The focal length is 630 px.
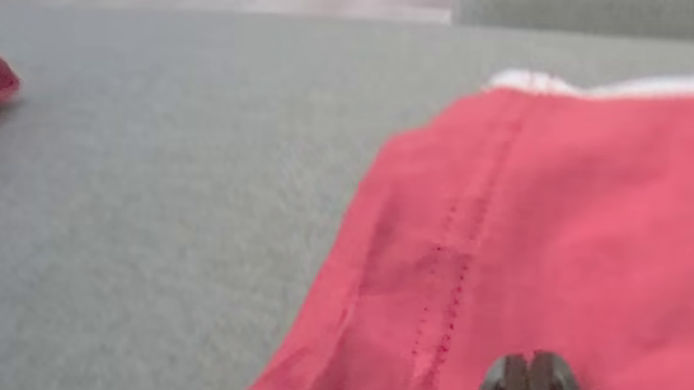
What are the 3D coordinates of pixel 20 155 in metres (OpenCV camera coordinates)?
(-0.109, -0.011, 0.257)

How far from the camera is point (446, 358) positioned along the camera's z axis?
0.10 m

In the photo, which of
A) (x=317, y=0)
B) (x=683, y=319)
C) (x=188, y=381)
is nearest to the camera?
(x=683, y=319)

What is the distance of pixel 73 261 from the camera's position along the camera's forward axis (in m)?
0.20

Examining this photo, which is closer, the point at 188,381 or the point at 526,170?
the point at 526,170

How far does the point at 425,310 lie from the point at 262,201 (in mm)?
97

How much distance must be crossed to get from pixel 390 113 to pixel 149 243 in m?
0.09

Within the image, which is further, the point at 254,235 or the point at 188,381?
the point at 254,235

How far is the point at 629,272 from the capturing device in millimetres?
101

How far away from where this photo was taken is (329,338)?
0.368ft

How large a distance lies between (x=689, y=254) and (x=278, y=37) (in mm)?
235

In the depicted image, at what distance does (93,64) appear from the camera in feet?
1.05

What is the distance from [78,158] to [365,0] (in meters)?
1.10

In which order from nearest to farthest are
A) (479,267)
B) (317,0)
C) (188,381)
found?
1. (479,267)
2. (188,381)
3. (317,0)

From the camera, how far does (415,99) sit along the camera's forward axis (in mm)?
232

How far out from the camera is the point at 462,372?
102 millimetres

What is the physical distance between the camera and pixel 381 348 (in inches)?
4.31

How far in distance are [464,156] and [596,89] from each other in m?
0.11

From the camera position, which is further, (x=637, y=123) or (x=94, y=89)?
(x=94, y=89)

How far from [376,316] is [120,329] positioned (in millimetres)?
82

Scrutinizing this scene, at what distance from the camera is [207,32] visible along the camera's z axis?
1.069 ft

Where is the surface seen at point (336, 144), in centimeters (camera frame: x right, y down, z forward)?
(-0.3, -1.6, 21.7)

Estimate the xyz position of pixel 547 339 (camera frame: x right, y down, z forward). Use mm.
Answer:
(33, 24, 100)
